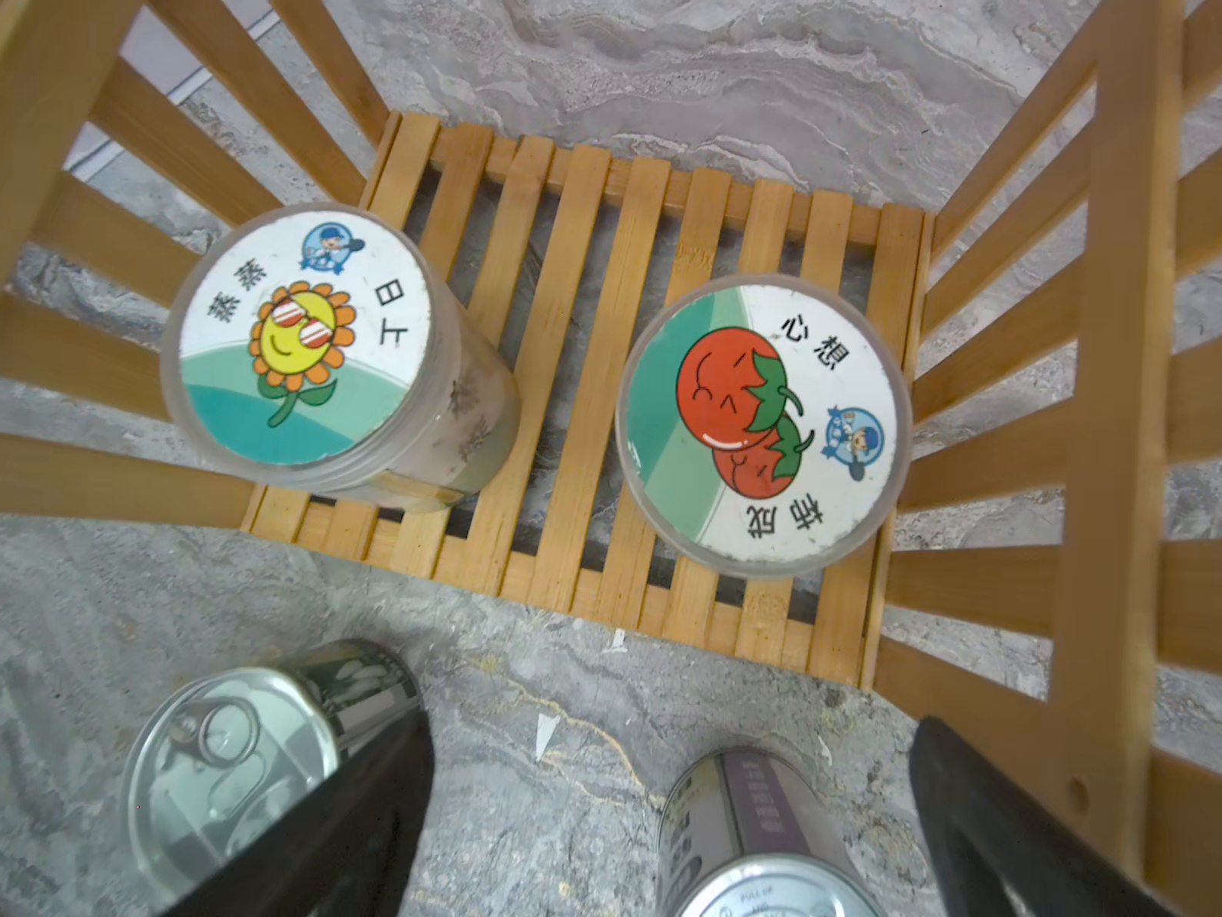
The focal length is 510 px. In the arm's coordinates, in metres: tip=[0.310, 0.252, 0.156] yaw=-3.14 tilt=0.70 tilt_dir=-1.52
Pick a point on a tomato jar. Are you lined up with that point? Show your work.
Tomato jar: pixel (764, 422)
Going straight down, the gripper lands at: (684, 648)
Offset right in the picture ≈ 0.024 m
Offset up in the picture ≈ 0.069 m
Picture right, in the arm's axes = (cos(yaw), sin(yaw)) = (cos(-3.14), sin(-3.14)) = (-1.000, -0.002)
Picture up, in the arm's axes = (-sin(yaw), cos(yaw)) = (0.002, -1.000)
Move = offset right * picture right + offset up * picture up = 0.024 * (-1.000, -0.002) + 0.069 * (0.002, -1.000) = (-0.024, -0.069) m
New position = tip + move = (0.310, 0.252) + (-0.024, -0.069) = (0.286, 0.183) m
Length of the move = sqrt((-0.024)^2 + (-0.069)^2) = 0.073 m
Lined up (within 0.02 m)? 0.073 >= 0.02, so no
